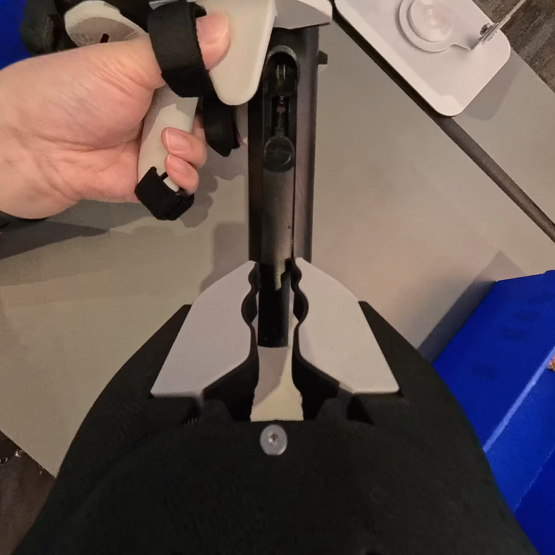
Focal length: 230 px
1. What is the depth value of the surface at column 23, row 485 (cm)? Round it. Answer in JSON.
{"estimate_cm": 24}
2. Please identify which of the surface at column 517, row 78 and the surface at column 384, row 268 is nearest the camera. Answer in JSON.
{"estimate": "surface at column 384, row 268"}
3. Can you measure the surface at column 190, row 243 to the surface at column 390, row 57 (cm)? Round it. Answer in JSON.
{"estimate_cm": 35}
